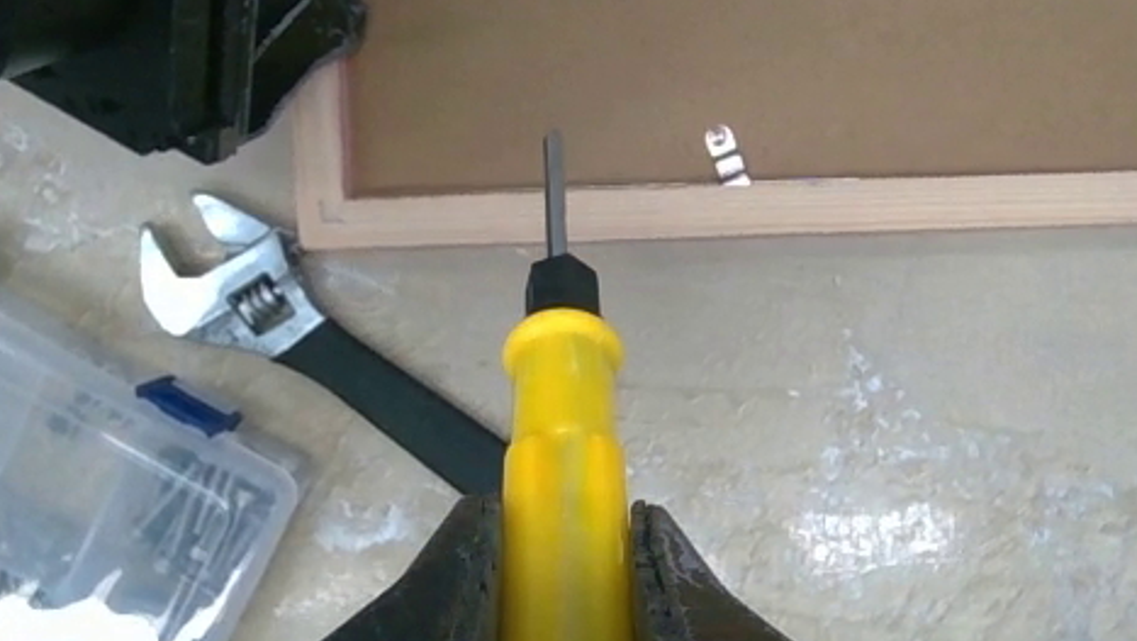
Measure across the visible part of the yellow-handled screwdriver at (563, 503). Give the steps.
Real size ≈ 1.5 cm
Edge pixels: (505, 503), (624, 503)
Size in the image = 624 − 505 = 119 px
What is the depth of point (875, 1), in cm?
32.0
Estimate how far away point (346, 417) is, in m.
0.352
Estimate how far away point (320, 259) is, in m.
0.346
